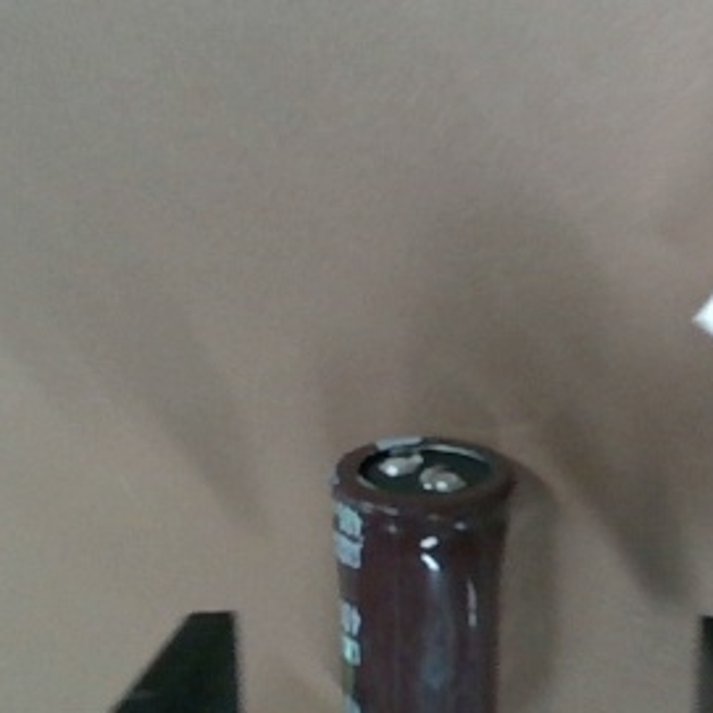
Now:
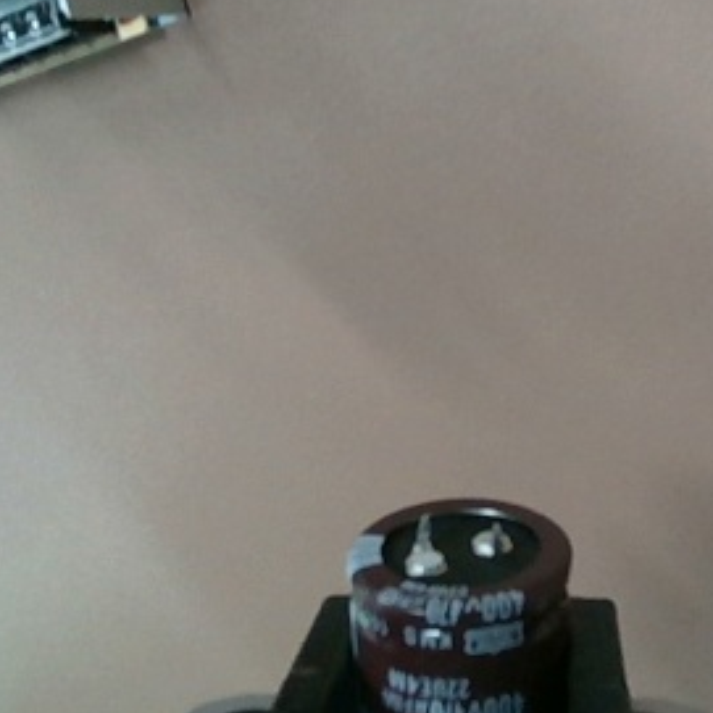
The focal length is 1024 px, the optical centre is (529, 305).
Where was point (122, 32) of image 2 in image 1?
out of view
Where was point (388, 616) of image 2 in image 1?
moved
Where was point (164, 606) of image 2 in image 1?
out of view
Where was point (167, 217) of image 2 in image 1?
out of view
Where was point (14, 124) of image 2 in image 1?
out of view
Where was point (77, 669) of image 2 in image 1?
out of view
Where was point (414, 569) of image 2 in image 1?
moved
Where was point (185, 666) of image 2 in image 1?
out of view
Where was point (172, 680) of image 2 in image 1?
out of view
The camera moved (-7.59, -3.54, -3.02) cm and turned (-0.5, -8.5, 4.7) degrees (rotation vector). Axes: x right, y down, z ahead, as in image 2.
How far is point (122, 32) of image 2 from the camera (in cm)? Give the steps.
In image 1: out of view, so can't triangulate
Depth by eye ~ 25.5 cm
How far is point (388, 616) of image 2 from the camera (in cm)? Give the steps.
In image 1: it moved, so can't triangulate
Depth by eye ~ 13.1 cm
